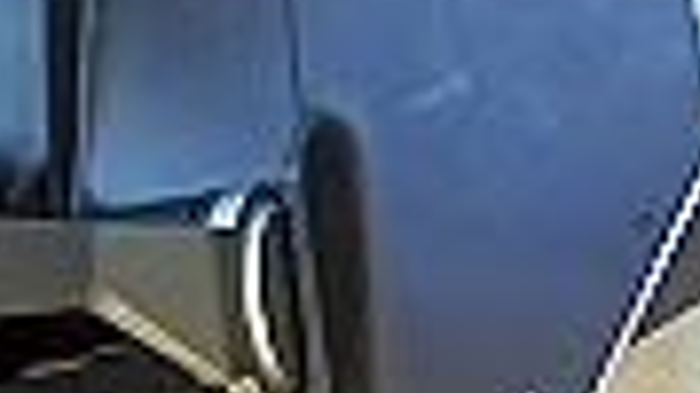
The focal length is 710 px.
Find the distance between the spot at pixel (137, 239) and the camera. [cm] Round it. 28
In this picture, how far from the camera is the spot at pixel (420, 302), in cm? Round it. 39
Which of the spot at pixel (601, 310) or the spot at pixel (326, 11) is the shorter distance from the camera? spot at pixel (601, 310)
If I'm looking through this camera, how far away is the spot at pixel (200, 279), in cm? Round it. 31
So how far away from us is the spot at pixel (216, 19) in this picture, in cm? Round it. 48
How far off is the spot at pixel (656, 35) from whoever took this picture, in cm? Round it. 38
